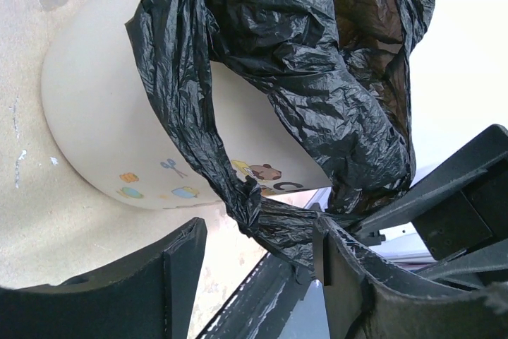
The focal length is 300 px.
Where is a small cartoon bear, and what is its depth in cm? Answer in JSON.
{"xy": [264, 172], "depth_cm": 19.5}
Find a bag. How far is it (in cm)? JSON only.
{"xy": [321, 58], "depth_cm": 13.6}
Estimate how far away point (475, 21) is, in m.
0.64
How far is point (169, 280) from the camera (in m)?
0.10
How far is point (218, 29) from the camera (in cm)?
13.6
